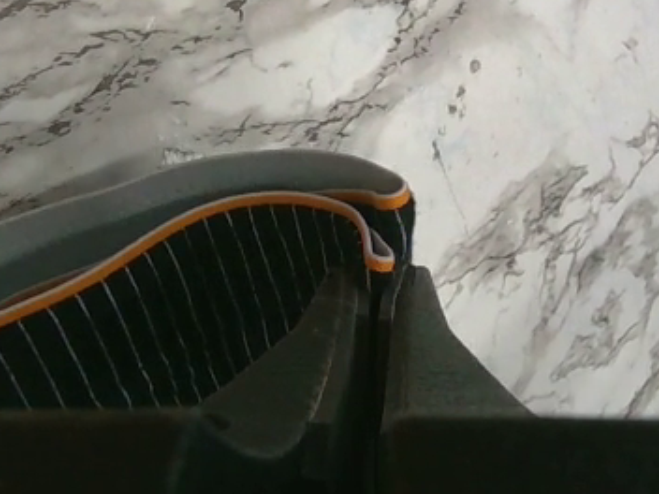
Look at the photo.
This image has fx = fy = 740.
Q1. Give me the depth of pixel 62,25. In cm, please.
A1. approx. 16.2 centimeters

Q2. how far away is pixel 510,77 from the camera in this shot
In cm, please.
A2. approx. 27.4 centimeters

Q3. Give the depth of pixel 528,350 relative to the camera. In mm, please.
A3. approx. 326 millimeters

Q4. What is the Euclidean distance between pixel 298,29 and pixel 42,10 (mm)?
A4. approx. 69 millimeters

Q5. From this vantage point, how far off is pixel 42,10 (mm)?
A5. approx. 159 millimeters

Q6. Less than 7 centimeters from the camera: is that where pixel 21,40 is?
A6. no

